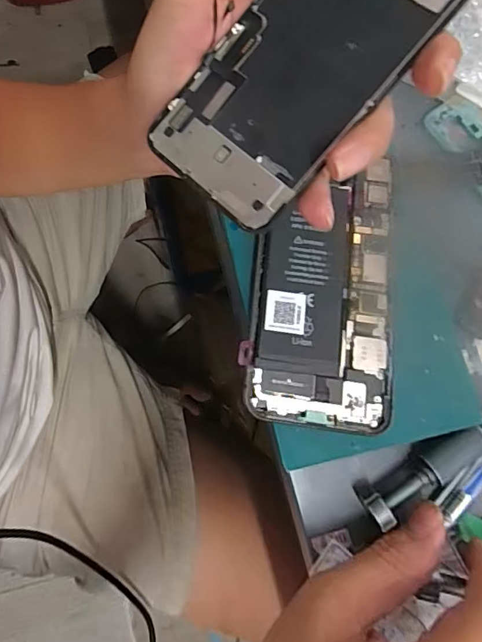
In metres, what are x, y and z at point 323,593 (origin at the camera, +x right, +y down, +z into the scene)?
(0.032, 0.111, 0.257)

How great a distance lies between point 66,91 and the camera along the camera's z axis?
0.252 metres

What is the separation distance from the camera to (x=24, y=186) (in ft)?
0.983

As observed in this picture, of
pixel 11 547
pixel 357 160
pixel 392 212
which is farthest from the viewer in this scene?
pixel 11 547

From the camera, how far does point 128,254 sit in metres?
0.968

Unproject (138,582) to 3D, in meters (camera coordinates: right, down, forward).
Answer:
(-0.098, 0.210, 0.473)

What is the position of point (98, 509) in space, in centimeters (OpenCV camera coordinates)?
(-14.0, 15.8, 47.7)

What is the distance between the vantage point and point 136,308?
0.994m

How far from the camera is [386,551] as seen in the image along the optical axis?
0.269 m

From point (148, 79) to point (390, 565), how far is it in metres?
0.252

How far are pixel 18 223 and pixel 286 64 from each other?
0.383 m

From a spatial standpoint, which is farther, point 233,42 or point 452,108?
point 452,108

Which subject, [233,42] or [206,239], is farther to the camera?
[206,239]

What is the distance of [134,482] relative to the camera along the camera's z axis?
49.9 centimetres

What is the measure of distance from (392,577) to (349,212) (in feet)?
0.559

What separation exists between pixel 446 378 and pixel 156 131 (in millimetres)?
199

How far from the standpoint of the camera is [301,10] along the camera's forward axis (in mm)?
172

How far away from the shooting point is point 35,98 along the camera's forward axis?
0.268 m

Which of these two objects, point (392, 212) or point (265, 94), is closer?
point (265, 94)

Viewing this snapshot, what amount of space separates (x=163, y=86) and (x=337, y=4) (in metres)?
0.083

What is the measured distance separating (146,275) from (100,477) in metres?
0.554

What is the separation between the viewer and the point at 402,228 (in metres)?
0.262

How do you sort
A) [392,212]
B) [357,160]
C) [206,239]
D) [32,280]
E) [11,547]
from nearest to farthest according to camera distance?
[357,160] < [392,212] < [32,280] < [11,547] < [206,239]
